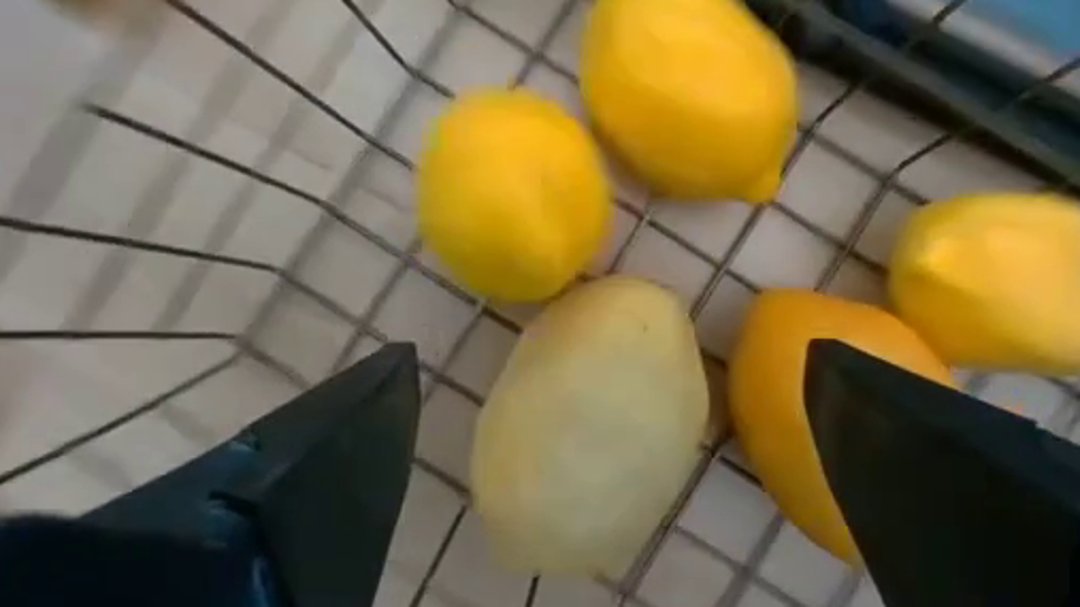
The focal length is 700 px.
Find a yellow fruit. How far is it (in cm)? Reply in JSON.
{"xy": [684, 73], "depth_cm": 17.0}
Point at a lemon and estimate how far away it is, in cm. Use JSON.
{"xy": [514, 207], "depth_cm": 15.4}
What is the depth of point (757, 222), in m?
0.21
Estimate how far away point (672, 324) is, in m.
0.17
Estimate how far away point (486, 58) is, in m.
0.22
